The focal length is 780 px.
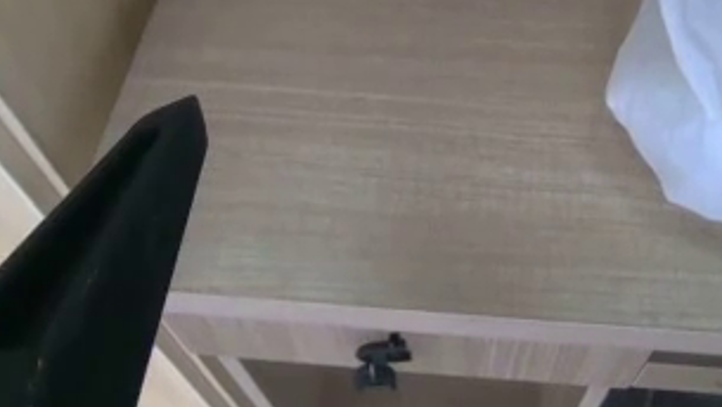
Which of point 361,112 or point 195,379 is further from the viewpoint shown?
point 195,379

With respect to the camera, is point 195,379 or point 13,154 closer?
point 13,154

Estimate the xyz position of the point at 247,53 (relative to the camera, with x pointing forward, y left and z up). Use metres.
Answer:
(0.473, 0.066, 0.091)

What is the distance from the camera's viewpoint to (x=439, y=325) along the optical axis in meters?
0.391

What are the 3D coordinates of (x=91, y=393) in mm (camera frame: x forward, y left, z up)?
(95, 31, -22)

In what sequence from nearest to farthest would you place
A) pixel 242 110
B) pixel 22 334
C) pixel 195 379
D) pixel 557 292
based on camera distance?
pixel 22 334
pixel 557 292
pixel 242 110
pixel 195 379

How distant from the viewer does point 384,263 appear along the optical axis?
1.304 feet

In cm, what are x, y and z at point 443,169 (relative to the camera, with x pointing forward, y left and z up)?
(42.3, -4.7, 1.9)

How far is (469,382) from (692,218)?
600 mm

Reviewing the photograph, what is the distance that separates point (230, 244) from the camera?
0.410 meters

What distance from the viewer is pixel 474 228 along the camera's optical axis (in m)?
0.403

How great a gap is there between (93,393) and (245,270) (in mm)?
307

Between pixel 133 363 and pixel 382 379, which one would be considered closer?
pixel 133 363

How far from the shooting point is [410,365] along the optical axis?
467 mm

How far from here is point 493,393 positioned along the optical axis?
0.951 meters

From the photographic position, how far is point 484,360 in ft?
1.591

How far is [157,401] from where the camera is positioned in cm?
86.6

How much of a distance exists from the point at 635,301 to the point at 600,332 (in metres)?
0.023

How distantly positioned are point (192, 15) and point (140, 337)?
411mm

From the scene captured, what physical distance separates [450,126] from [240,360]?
0.272 m

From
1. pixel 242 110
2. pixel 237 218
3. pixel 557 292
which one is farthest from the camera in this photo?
pixel 242 110

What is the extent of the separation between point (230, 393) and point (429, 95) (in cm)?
54.4

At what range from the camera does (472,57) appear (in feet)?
1.509
